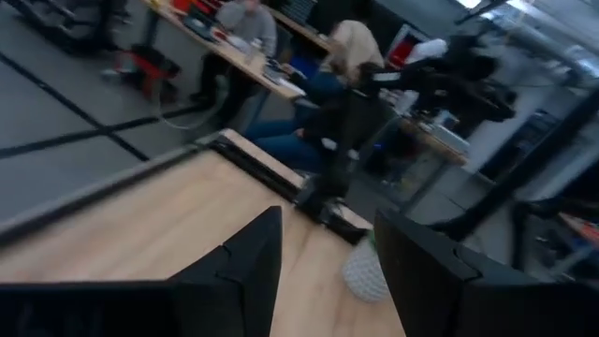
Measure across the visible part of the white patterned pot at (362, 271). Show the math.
Real span ≈ 13.0 cm
Edge pixels: (354, 248), (372, 301)
Span in the image = √((372 − 354)² + (301 − 248)²) = 56 px
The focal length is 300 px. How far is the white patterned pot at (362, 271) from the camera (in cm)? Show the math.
Distance = focal length × real span / span in the image = 300 × 13.0 / 56 = 69.6 cm
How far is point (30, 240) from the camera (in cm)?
46.8
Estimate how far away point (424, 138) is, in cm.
244.2
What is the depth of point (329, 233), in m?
0.91
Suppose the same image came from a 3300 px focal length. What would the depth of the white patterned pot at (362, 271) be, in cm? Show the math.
Distance = focal length × real span / span in the image = 3300 × 13.0 / 56 = 766.1 cm
